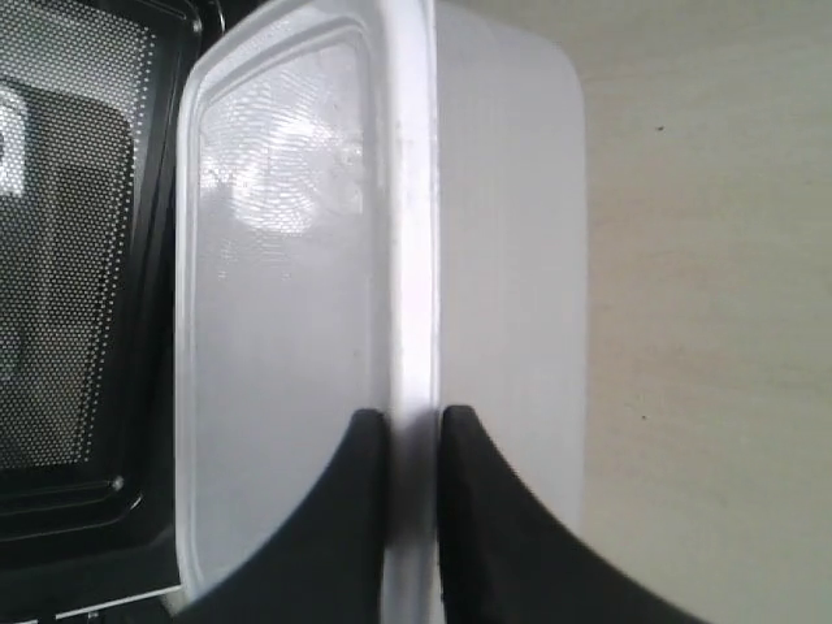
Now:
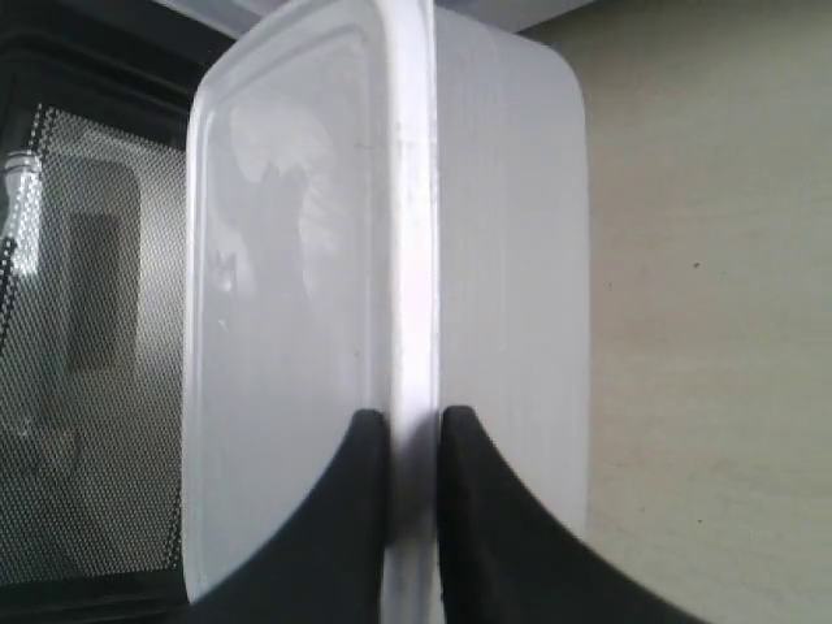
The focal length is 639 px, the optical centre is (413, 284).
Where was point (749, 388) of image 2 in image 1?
[702, 270]
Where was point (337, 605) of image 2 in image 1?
on the gripper
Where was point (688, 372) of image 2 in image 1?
[635, 254]
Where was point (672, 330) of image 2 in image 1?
[621, 206]
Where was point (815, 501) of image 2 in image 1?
[767, 398]
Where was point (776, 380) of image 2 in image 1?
[734, 261]
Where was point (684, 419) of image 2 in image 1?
[627, 307]
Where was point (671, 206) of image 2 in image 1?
[631, 56]
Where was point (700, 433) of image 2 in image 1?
[643, 323]
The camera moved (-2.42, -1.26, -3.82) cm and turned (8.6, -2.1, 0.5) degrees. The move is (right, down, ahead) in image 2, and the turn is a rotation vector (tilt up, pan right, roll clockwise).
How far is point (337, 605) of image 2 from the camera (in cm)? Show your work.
Match in image 1: it moves with the camera, so can't triangulate
Depth ~ 6.3 cm
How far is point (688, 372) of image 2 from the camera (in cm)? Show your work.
Match in image 1: (635, 254)
Lens distortion: small
With the camera's turn undone = (635, 254) rotated by (-8.6, 2.1, -0.5) degrees = (663, 348)
Disparity in x = 663 - 688 = -25 px
Pixels from centre = 663 - 413 = 250 px
Depth = (focal length * move right - pixels from centre * move ahead) / disparity = (639 * (-2.42) - 250 * (-3.82)) / (-25) = (-1546.38 - (-955)) / (-25) = -591.38 / (-25) = 23.7 cm
